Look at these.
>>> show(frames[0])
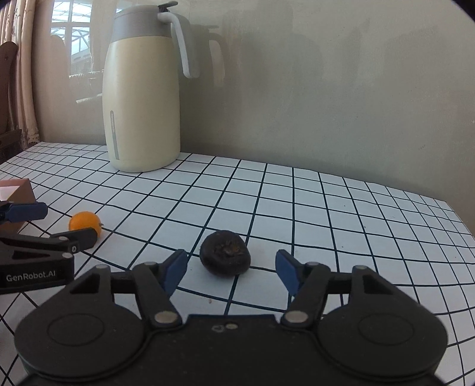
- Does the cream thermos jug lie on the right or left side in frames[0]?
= left
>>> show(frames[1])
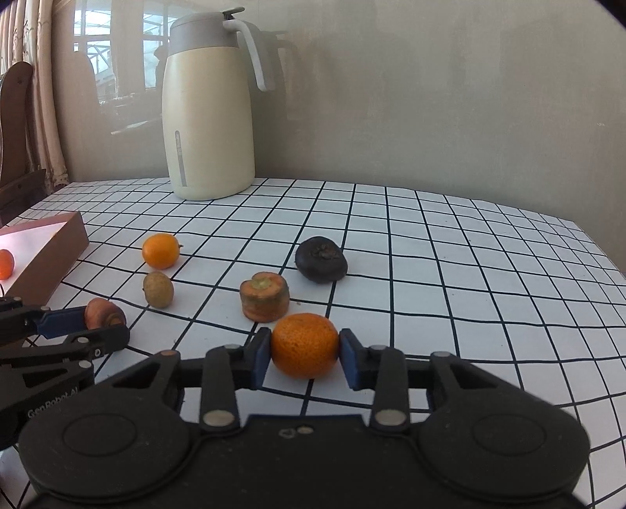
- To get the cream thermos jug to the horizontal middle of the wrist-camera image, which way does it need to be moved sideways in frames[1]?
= right
